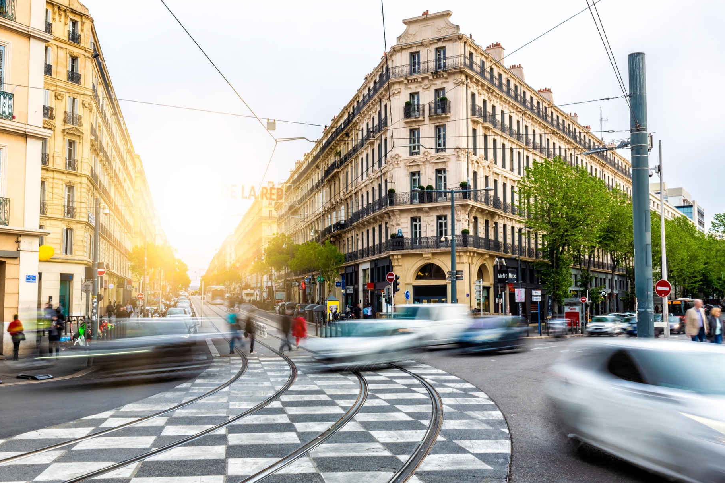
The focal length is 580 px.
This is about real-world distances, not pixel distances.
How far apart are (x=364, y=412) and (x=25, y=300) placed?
49.3ft

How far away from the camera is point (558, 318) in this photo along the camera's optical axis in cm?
3845

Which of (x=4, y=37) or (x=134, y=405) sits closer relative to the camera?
(x=134, y=405)

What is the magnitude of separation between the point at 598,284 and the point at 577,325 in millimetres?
30097

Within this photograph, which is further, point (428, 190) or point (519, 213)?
point (519, 213)

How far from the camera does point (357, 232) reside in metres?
51.0

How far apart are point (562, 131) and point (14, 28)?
48697 mm

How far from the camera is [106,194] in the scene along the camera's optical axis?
4689 centimetres

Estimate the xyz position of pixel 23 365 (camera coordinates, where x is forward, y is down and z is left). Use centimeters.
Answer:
(1688, 362, 991)

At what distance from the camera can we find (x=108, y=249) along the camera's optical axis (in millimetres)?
49197

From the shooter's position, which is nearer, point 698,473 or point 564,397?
point 698,473

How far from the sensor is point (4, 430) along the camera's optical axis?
322 inches

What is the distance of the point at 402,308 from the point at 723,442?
1405 centimetres

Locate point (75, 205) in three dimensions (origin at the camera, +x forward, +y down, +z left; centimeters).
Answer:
(3686, -229, 1828)

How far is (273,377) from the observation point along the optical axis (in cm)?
1407

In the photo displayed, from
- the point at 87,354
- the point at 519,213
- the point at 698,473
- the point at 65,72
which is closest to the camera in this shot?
the point at 698,473

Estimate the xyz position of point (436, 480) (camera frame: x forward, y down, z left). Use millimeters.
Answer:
(5853, 2411, -748)

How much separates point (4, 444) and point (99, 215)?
21.1 metres

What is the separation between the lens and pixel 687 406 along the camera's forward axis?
5043 millimetres

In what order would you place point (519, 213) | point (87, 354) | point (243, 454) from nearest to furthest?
1. point (243, 454)
2. point (87, 354)
3. point (519, 213)

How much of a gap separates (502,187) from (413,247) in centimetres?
969

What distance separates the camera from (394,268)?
41.2 m

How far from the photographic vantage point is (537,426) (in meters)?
8.40
